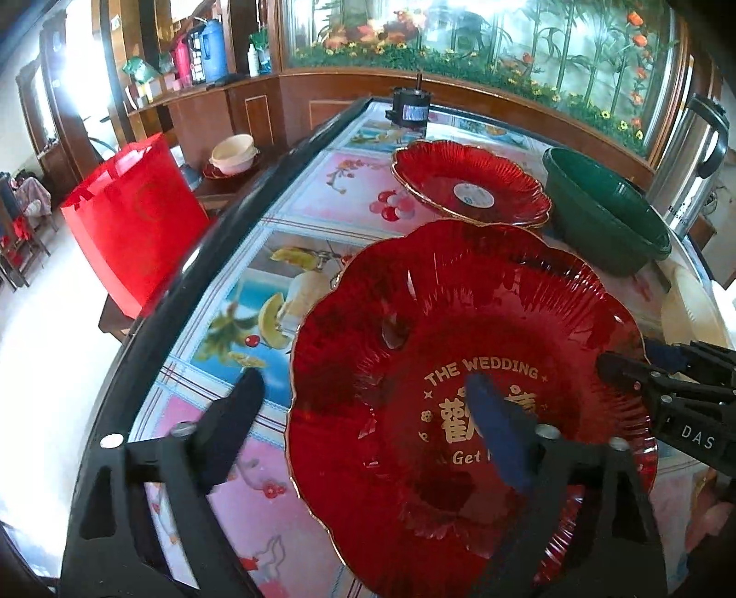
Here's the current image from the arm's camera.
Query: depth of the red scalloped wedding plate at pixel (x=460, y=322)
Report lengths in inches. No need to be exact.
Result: Approx. 6 inches
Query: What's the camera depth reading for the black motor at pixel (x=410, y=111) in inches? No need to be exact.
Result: Approx. 13 inches
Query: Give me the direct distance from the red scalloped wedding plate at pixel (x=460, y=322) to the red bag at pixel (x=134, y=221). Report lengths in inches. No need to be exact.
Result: Approx. 18 inches
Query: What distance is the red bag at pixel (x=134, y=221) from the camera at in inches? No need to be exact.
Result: Approx. 13 inches
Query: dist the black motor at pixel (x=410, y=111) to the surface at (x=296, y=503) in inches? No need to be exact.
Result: Approx. 18 inches
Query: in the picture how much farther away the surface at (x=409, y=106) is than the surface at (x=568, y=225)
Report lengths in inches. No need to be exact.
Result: Approx. 5 inches
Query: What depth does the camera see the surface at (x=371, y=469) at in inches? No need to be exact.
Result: Approx. 4 inches
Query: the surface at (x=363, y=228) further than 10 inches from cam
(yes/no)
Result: No
